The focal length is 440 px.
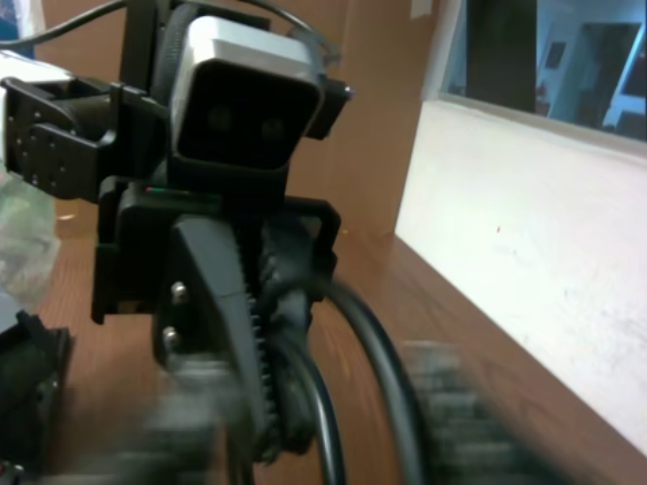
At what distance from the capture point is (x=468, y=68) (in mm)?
997

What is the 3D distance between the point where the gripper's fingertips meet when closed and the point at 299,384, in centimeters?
2.4

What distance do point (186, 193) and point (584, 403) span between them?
2.429 feet

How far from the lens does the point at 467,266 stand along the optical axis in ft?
3.09

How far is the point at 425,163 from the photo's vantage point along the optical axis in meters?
1.08

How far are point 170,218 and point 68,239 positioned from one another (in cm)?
92.2

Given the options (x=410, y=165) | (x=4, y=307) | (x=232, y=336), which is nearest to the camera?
(x=232, y=336)

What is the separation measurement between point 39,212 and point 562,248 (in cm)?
101.6

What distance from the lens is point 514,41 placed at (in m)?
0.87

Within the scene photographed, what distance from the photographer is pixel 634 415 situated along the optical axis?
620 millimetres

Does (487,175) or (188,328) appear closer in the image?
(188,328)

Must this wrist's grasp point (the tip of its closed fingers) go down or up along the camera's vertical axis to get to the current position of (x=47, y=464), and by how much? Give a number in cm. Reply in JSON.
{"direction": "down", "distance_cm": 20.9}

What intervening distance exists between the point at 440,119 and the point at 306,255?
94.0 centimetres

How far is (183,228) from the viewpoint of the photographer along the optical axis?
0.15m

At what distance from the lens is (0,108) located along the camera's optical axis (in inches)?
9.52

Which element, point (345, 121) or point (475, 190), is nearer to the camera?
point (475, 190)

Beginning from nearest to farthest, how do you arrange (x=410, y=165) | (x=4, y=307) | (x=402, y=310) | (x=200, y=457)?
(x=200, y=457) < (x=4, y=307) < (x=402, y=310) < (x=410, y=165)

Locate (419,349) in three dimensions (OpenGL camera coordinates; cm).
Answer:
(16.4, -18.2, -74.9)

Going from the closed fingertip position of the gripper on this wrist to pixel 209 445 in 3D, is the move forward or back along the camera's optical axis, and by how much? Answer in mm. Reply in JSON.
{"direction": "back", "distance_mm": 25}

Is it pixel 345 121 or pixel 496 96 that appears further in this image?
pixel 345 121

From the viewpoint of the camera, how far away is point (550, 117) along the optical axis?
795mm

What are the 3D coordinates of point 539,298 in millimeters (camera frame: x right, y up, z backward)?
(375, -97, -767)

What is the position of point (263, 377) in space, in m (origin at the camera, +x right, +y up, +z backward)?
(-0.017, -0.037, -0.120)

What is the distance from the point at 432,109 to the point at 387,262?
0.38m

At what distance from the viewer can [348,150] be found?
1.07 m

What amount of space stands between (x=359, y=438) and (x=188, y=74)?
0.53 m

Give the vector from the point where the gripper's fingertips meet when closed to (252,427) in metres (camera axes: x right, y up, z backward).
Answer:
(-0.015, -0.013, -0.017)
